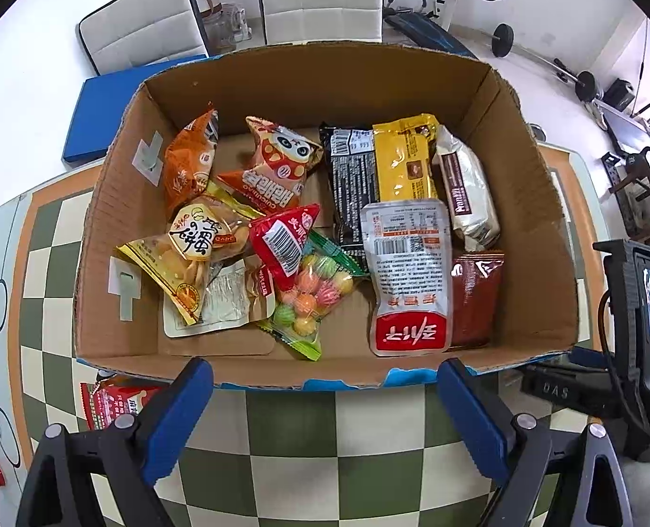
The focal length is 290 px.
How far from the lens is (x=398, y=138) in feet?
0.738

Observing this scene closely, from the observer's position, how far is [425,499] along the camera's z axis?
18.8cm

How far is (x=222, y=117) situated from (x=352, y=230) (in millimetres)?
176

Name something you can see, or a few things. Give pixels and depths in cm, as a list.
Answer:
- open cardboard box [533,220]: 17.4 cm
- candy bag [312,294]: 20.9 cm
- red packet [112,404]: 20.8 cm

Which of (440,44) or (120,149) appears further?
(440,44)

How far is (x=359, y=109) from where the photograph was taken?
253mm

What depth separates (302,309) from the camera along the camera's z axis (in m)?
0.204

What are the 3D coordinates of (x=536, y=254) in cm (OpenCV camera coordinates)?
(15.5, -0.8, 17.1)

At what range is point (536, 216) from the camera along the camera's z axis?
0.557ft

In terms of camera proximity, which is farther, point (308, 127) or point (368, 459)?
point (308, 127)

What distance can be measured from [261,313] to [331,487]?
0.545ft

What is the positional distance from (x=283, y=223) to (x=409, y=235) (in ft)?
0.294

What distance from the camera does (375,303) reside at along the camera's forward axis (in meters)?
0.233

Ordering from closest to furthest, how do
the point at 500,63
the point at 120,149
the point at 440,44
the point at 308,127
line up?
the point at 120,149 < the point at 308,127 < the point at 440,44 < the point at 500,63

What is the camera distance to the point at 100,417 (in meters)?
0.204

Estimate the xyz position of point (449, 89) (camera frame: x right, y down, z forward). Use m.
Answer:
(0.117, -0.165, 0.219)

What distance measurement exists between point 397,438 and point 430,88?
31.4cm

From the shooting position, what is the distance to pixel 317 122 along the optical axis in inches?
10.64
